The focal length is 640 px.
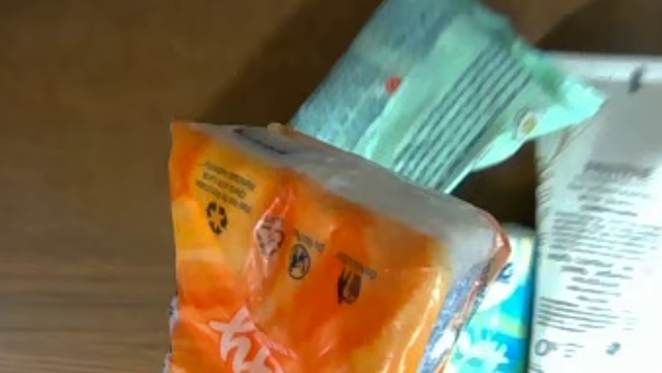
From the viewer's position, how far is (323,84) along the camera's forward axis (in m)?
0.229

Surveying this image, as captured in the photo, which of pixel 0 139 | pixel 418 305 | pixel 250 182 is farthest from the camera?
pixel 0 139

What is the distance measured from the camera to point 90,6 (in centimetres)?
24.5

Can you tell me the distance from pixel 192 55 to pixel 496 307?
0.150m

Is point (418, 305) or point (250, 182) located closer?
point (418, 305)

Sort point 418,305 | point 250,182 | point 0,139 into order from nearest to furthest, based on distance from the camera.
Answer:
point 418,305 < point 250,182 < point 0,139

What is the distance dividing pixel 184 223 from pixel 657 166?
0.595 ft

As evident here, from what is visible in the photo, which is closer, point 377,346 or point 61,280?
point 377,346

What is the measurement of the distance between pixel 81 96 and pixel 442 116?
0.135 meters

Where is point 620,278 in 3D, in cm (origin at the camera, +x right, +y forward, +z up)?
(10.5, 22.2, -3.3)

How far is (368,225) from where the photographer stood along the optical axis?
8.7 centimetres

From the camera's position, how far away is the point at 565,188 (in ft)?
0.754

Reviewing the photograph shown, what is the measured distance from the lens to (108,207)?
25.1cm

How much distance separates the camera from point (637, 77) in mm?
230

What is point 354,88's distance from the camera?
0.723 feet

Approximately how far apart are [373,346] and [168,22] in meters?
0.196

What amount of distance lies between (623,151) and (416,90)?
0.080 meters

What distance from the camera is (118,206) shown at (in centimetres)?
25.1

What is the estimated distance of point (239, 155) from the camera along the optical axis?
10.6cm

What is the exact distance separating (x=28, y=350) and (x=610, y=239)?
228 mm

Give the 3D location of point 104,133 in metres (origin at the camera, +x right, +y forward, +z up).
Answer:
(-0.086, 0.248, 0.019)

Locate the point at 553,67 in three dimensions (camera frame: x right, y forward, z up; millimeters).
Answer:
(78, 222, 41)

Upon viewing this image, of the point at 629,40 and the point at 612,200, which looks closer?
the point at 612,200
